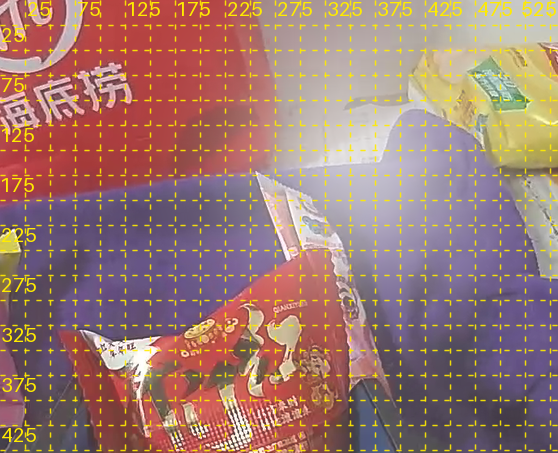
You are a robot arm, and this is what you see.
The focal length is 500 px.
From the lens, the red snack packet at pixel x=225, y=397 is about 97 millimetres away.
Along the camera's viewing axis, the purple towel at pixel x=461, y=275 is 201 millimetres out.
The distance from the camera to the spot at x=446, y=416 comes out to 164 millimetres.
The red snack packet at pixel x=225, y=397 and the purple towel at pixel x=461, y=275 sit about 137 millimetres from each other.
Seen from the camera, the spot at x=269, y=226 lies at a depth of 256 millimetres.
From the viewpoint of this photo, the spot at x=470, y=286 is 194 millimetres away.
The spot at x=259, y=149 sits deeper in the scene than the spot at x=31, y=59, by 57 millimetres.
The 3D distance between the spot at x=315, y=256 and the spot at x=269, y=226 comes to 140 millimetres.
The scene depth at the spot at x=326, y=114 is 376 millimetres.
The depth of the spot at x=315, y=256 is 116 millimetres.
